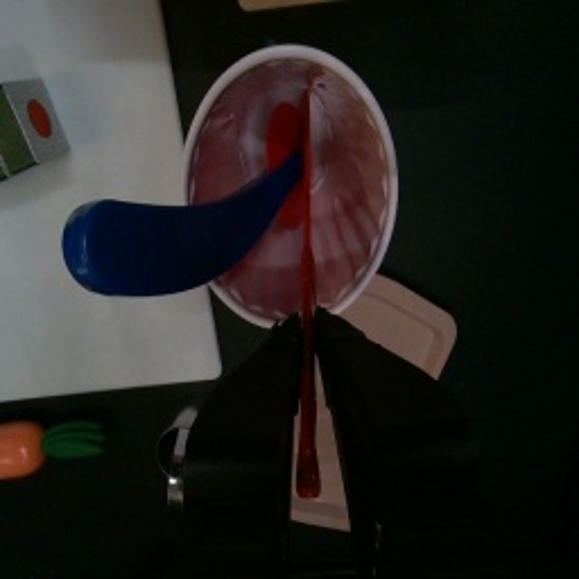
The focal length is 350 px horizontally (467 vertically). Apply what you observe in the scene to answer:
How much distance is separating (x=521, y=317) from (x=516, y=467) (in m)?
0.144

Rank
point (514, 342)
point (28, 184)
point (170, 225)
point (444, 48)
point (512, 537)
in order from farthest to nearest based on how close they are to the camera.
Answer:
point (512, 537) → point (514, 342) → point (28, 184) → point (444, 48) → point (170, 225)

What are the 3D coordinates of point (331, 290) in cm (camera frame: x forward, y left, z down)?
(18.9, -2.1, 0.0)

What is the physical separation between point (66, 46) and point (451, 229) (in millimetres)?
307

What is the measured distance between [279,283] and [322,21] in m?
0.143

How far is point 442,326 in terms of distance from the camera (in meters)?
0.318

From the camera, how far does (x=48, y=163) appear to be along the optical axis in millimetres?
270

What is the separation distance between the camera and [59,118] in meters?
0.260

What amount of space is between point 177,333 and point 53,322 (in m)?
0.112

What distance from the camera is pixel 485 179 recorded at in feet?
0.918

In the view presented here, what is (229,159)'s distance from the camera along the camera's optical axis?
21.3 centimetres

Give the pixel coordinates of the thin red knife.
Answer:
[308,254]

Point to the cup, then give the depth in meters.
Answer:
[349,173], 0.205 meters

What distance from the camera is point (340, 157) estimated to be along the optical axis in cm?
21.6

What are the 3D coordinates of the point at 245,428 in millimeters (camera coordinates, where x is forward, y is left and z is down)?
(74, 10, 22)

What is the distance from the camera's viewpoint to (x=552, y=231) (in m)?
0.295

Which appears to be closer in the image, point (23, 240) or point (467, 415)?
point (23, 240)

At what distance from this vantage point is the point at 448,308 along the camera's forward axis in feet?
1.042

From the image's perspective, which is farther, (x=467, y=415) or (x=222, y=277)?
(x=467, y=415)
